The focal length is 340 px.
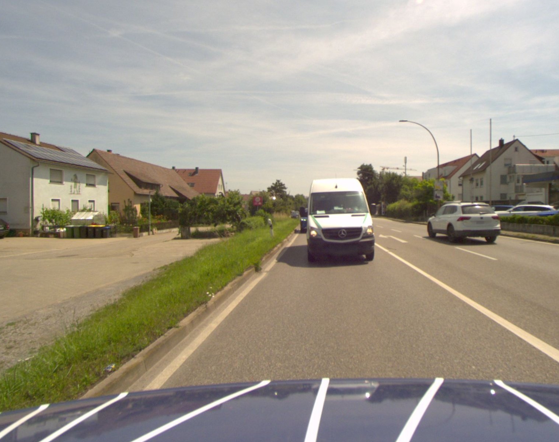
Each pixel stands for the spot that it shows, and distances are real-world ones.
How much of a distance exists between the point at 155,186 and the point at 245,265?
48694mm

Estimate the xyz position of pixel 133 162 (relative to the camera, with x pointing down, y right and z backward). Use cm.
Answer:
(-927, -2194, -5594)

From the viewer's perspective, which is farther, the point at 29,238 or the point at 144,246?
the point at 29,238

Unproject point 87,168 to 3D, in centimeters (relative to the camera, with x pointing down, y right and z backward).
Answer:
(-545, -1925, -3779)

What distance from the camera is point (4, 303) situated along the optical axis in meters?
9.24

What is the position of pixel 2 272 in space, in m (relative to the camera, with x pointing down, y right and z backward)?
(1.90, -10.26, -14.53)

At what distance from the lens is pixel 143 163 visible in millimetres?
59264

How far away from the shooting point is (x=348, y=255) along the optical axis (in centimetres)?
899

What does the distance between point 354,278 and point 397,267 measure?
1967 millimetres

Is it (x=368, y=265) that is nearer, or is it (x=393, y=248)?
(x=368, y=265)

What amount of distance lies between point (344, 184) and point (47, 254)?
703 inches

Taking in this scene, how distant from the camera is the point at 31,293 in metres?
10.2

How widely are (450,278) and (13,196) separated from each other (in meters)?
36.0

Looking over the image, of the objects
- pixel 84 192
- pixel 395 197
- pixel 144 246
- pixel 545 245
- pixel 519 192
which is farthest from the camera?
pixel 395 197

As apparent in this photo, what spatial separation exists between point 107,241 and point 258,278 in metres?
24.5

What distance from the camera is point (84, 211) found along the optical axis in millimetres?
34282

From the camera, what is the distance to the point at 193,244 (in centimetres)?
2308

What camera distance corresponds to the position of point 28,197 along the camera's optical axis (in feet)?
105

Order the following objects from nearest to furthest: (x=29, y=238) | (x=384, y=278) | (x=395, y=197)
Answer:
(x=384, y=278), (x=29, y=238), (x=395, y=197)

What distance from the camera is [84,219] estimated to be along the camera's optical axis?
33.1m

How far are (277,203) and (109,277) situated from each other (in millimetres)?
46420

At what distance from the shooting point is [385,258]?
1063 cm

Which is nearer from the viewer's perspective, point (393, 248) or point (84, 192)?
point (393, 248)
